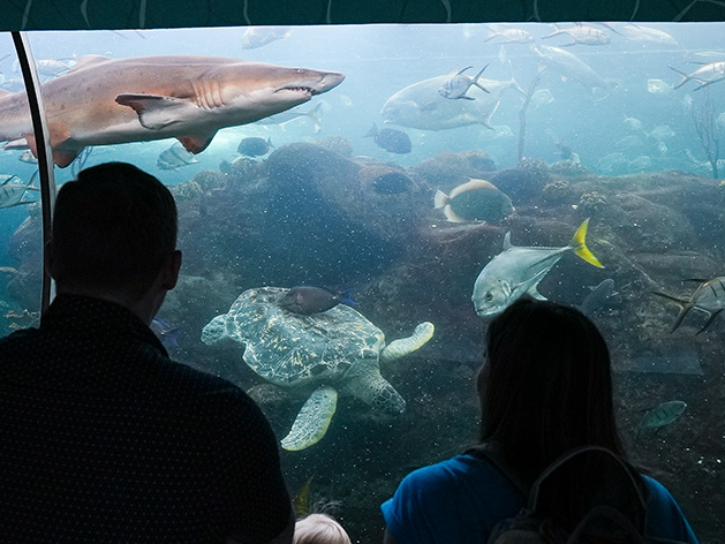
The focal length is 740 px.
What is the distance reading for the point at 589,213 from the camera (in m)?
8.28

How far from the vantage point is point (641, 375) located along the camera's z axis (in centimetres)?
702

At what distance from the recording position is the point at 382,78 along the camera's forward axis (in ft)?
57.5

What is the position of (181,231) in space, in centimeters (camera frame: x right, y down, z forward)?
(-198, -45, 802)

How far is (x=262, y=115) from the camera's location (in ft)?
9.46

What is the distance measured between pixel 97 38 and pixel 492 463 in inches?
554

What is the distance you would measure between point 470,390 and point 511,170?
456 cm

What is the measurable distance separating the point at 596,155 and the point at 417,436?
14931 mm

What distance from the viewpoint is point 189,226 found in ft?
26.8

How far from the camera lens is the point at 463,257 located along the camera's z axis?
24.3 ft

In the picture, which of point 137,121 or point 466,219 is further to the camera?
point 466,219

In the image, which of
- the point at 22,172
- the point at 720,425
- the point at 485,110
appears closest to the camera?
the point at 720,425

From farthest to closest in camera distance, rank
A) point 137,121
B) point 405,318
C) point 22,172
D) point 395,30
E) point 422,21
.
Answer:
point 22,172 > point 395,30 > point 405,318 > point 137,121 > point 422,21

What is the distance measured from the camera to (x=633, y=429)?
574 centimetres

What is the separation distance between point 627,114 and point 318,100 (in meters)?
9.12

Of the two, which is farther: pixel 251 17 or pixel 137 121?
pixel 137 121

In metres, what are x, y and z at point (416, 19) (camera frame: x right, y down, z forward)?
(0.15, -0.73, 2.16)

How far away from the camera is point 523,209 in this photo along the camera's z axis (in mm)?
8871

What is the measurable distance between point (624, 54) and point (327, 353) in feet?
48.7

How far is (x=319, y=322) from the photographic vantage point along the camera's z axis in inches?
256

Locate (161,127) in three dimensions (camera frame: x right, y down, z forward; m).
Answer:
(-0.76, -0.55, 2.77)

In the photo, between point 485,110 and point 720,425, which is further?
point 485,110

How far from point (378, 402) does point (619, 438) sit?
5648 millimetres
